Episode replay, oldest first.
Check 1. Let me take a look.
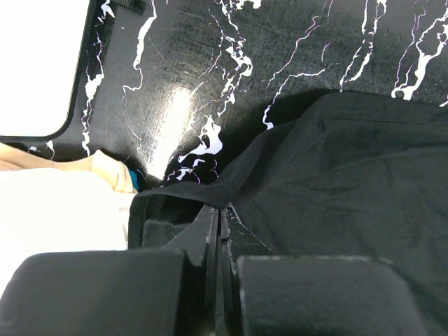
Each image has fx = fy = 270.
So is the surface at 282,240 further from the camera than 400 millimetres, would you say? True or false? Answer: false
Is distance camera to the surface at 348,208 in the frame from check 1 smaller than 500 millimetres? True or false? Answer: true
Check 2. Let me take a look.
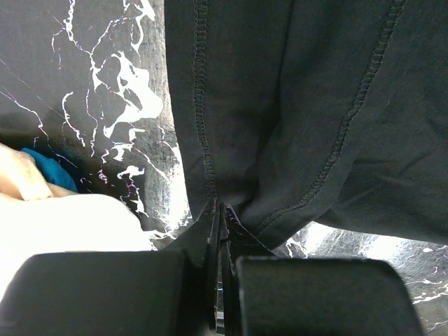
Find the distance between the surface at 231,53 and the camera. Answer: 134 millimetres
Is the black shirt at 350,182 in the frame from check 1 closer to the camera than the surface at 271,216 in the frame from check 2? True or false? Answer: false
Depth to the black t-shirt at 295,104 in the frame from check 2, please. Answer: 139 millimetres
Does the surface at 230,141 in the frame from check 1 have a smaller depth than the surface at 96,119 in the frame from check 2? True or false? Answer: false
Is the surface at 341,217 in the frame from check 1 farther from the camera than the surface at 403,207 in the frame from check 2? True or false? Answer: true
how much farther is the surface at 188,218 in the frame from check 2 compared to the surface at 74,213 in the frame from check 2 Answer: 40 millimetres
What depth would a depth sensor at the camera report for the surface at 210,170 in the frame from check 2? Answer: 186 millimetres
